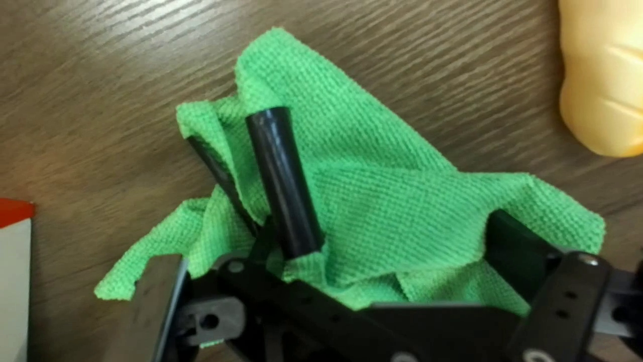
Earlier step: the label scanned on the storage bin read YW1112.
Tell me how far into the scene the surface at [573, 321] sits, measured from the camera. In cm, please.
8.2
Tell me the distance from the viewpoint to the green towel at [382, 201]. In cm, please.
14.2
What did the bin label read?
YW1112
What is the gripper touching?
A green cloth
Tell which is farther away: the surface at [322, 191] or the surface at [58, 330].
surface at [58, 330]
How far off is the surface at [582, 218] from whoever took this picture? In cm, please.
13.4
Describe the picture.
A black gripper is at a crumpled green cloth on a brown wood-grain surface, with a pale yellow-orange object at the upper right and a red and white item at the left edge.
